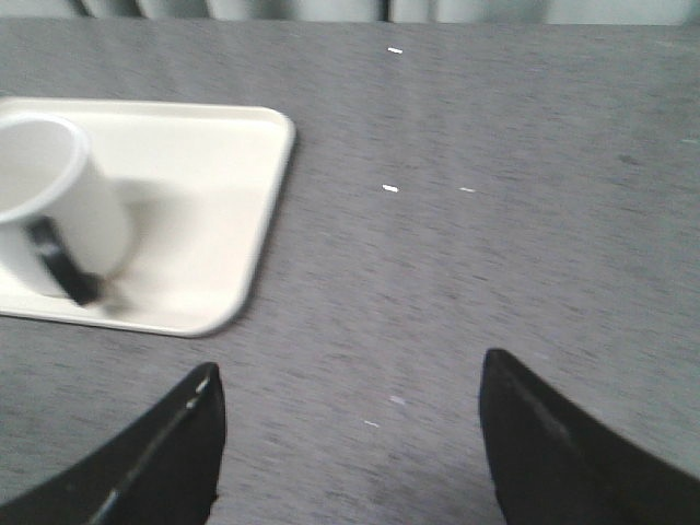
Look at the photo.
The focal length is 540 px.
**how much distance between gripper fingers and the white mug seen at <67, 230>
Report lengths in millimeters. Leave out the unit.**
284

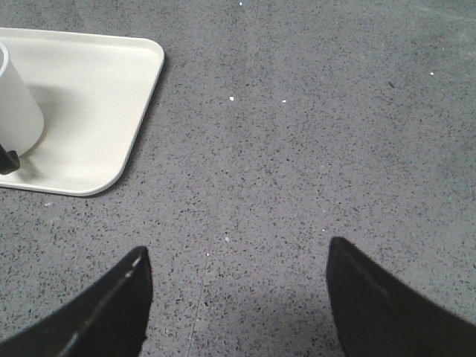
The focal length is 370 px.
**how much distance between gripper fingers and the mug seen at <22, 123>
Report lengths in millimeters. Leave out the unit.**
321

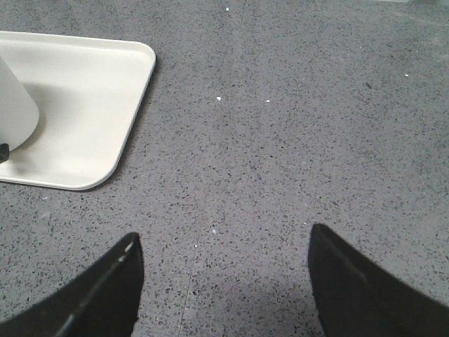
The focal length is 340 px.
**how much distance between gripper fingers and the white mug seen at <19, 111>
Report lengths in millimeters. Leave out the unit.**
313

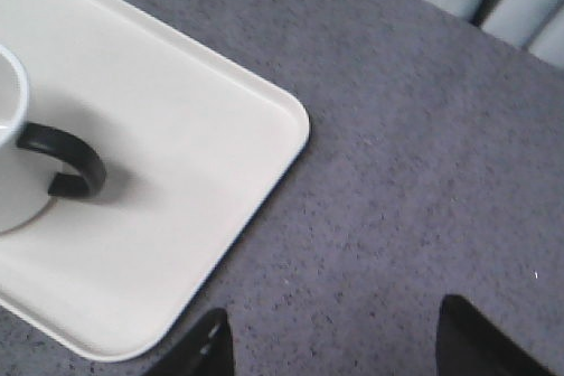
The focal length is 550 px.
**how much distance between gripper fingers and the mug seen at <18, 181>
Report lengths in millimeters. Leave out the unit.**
254

